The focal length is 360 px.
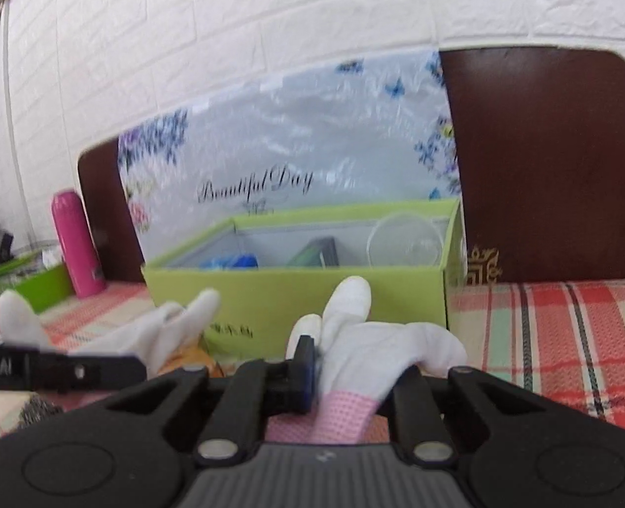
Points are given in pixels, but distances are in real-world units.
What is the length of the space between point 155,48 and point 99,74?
15.7 cm

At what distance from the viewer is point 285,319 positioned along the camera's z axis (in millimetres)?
276

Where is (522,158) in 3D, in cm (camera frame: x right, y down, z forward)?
(20.5, -9.4, 30.8)

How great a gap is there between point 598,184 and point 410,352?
331mm

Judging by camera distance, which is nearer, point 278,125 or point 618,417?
point 618,417

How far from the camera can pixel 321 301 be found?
25.3cm

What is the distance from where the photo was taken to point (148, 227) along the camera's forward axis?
0.541 metres

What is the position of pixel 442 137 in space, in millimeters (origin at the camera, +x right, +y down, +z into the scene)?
(128, -116, 335)

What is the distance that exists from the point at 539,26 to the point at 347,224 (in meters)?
0.309

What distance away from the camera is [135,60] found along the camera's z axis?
0.478m

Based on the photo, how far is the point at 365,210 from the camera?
38.3 centimetres

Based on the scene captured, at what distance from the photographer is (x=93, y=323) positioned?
452 millimetres

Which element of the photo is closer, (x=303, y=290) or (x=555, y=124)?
(x=303, y=290)

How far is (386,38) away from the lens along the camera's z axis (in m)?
0.341

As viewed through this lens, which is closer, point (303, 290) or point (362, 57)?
point (303, 290)

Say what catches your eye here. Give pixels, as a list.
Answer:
- clear bowl (405, 241)

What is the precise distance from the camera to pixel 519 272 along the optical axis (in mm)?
346

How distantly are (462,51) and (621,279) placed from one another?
291mm
